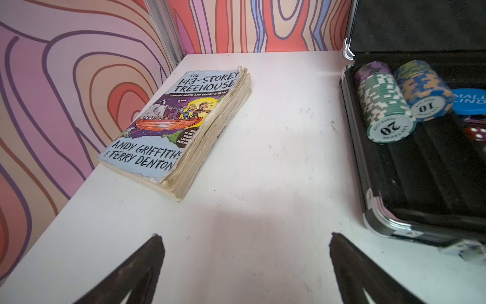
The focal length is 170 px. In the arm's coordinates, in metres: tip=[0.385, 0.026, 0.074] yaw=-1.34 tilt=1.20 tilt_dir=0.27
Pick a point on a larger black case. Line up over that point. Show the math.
Larger black case: pixel (422, 175)
Where the gripper would land: (249, 267)
Gap right in the picture ≈ 0.165 m
Gap up in the picture ≈ 0.064 m
Picture right, in the arm's axes = (cos(yaw), sin(yaw)) = (cos(-1.34), sin(-1.34)) = (0.229, -0.973)
Picture up, in the arm's axes = (-sin(yaw), cos(yaw)) = (0.973, 0.229)
Move = gap right × picture right + gap up × picture up = 0.165 × (0.229, -0.973) + 0.064 × (0.973, 0.229) = (0.100, -0.146) m
New position = tip + move = (0.385, 0.026) + (0.100, -0.146) = (0.485, -0.120) m
Distance to move = √(0.100² + (-0.146)²) = 0.177 m
Lined up before moving (within 0.02 m)? 0.177 ≥ 0.02, so no
